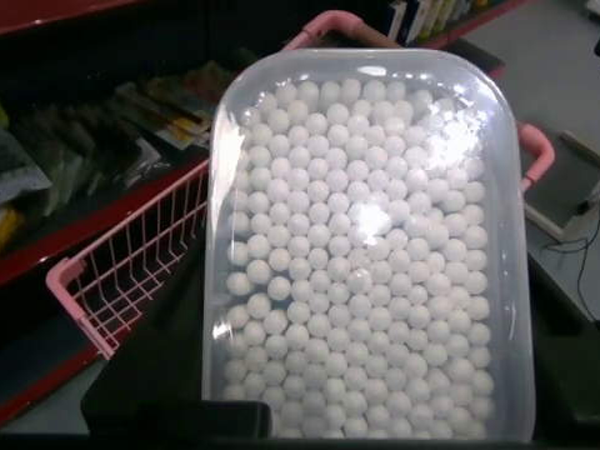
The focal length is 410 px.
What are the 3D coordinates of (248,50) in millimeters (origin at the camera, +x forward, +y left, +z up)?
(1224, 157, 516)

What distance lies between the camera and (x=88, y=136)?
2.842ft

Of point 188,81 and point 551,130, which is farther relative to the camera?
point 551,130

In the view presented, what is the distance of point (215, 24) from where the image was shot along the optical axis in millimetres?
1099

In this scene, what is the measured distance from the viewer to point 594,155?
6.399 feet

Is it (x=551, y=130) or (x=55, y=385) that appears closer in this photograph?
(x=55, y=385)

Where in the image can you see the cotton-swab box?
(369, 238)

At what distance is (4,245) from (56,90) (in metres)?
0.370

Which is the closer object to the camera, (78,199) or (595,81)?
(78,199)

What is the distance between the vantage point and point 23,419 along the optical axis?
1.038 m

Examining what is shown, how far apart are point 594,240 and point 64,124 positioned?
1.919 meters

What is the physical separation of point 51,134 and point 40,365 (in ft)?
1.946

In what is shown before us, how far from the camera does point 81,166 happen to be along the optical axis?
2.712 ft

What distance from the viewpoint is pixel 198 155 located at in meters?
0.954

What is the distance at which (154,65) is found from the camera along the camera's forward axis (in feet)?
3.433

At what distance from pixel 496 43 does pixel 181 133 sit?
7.759 feet

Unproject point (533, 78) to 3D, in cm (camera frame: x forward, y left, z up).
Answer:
(240.6, -138.3, 87.5)

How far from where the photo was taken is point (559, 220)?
1.678 m
